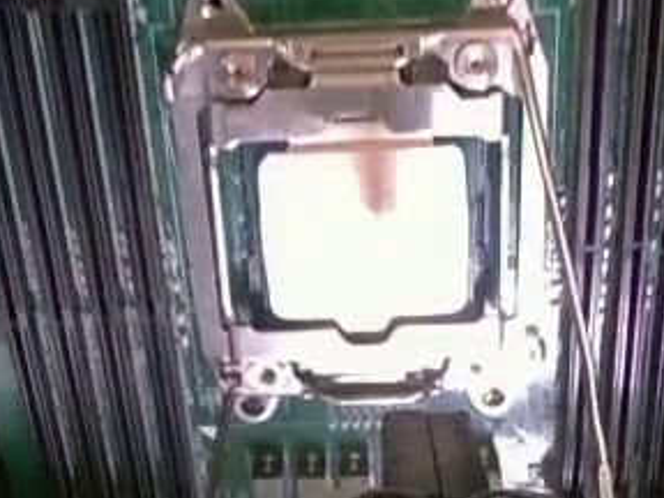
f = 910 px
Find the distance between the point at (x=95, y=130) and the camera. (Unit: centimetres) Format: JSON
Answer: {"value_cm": 18.6}
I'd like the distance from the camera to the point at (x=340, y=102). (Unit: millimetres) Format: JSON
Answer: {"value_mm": 176}
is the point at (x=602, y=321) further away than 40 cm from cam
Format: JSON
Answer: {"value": false}
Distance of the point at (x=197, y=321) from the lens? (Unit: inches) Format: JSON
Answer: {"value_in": 8.2}
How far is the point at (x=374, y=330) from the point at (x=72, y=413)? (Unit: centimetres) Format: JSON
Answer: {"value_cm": 7.6}
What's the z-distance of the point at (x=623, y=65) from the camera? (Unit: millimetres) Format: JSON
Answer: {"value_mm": 175}
